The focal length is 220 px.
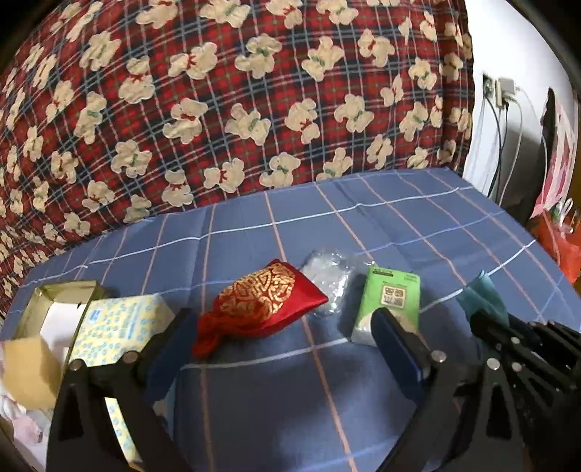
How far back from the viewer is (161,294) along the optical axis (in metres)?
0.223

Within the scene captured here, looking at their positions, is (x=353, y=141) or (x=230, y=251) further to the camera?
(x=353, y=141)

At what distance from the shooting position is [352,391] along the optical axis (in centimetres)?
13.0

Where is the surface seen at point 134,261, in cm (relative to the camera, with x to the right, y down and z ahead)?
(-22.0, 2.0, 27.2)

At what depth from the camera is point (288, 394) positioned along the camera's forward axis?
13.4 cm

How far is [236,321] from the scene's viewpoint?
15.9 centimetres

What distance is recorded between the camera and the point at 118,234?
1.092ft

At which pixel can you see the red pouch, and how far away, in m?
(261, 309), 0.157 m

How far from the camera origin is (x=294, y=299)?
160 millimetres

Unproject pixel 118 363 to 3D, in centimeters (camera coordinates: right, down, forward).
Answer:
(-6.3, 4.3, 5.8)

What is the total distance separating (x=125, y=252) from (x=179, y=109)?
23.9 cm

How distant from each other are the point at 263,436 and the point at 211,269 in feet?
0.595

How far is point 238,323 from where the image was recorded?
158mm

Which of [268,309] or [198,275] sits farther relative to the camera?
[198,275]

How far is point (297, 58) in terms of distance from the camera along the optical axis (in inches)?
9.86

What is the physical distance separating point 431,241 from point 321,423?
239 mm

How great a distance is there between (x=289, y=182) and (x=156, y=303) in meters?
0.317

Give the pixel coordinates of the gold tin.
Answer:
(51,301)

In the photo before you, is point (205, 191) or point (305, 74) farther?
point (205, 191)
